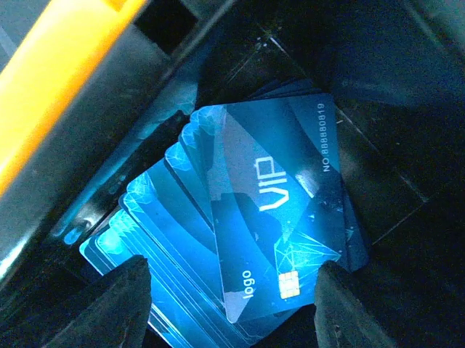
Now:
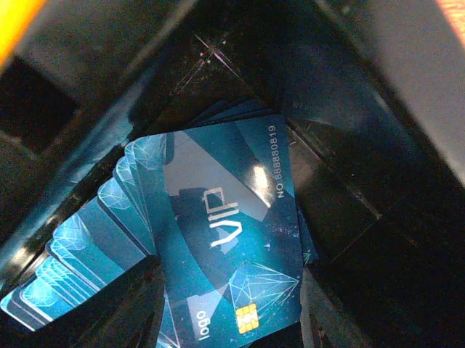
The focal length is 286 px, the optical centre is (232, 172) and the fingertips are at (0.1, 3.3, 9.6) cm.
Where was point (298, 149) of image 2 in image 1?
[344, 128]
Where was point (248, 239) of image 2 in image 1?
[294, 207]
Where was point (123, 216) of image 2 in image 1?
[185, 177]
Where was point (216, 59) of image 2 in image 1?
[271, 43]
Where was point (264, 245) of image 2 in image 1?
[309, 215]
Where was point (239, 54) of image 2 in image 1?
[295, 34]
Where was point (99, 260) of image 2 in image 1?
[162, 215]
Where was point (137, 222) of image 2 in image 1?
[196, 183]
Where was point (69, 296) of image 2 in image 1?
[133, 246]
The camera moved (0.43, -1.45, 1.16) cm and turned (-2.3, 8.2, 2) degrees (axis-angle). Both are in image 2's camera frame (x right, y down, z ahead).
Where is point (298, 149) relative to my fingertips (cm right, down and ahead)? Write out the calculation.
Match in image 1: (344, 128)
Lens distortion: small
Without the rotation = (344, 128) rotated by (2.3, -8.2, -2) degrees = (298, 115)
Shift in y = 115 - 149 = -34 px
Pixels from centre = 115 - 172 = -57 px
Depth = (focal length · move down - pixels from centre · move ahead) / shift = (286 · (-1.45) - (-57) · 1.16) / (-34) = (-414.7 - (-66.12)) / (-34) = -348.58 / (-34) = 10.3 cm
Right of the camera = (x - centre x) · depth / focal length = (298 - 232) · 10.3 / 286 = 2.4 cm
Down from the camera = (y - centre y) · depth / focal length = (149 - 172) · 10.3 / 286 = -0.8 cm
Offset = (right, down, depth) - fingertips = (2.4, -0.8, 10.3) - (0.1, 3.3, 9.6) = (2.3, -4.1, 0.7) cm
Is that point where the fingertips would close? no
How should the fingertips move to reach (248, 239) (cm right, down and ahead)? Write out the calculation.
Match in image 1: (294, 207)
Lens distortion: small
Without the rotation = (294, 207) rotated by (2.3, -8.2, -2) degrees = (253, 193)
Shift in y = 193 - 239 = -46 px
Pixels from centre = 193 - 172 = 21 px
Depth = (focal length · move down - pixels from centre · move ahead) / shift = (286 · (-1.45) - 21 · 1.16) / (-46) = (-414.7 - 24.36) / (-46) = -439.06 / (-46) = 9.5 cm
Right of the camera = (x - centre x) · depth / focal length = (248 - 232) · 9.5 / 286 = 0.5 cm
Down from the camera = (y - centre y) · depth / focal length = (239 - 172) · 9.5 / 286 = 2.2 cm
Offset = (right, down, depth) - fingertips = (0.5, 2.2, 9.5) - (0.1, 3.3, 9.6) = (0.4, -1.1, -0.1) cm
Is that point where the fingertips would close? yes
